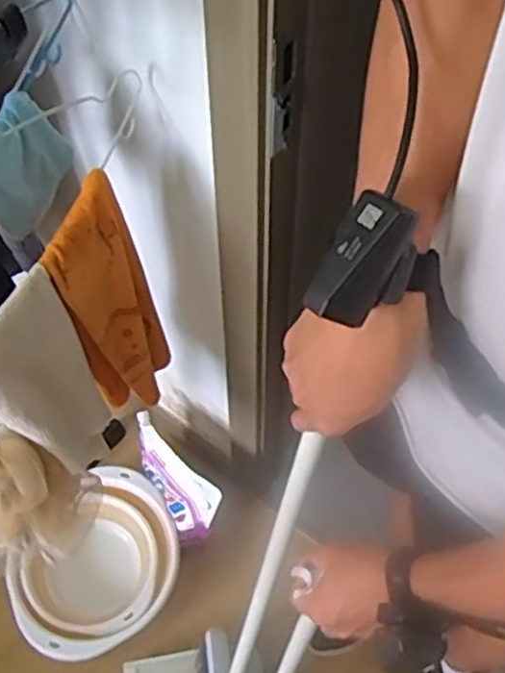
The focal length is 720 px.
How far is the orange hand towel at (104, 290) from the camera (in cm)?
87.7
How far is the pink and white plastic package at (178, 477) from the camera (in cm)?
128.8
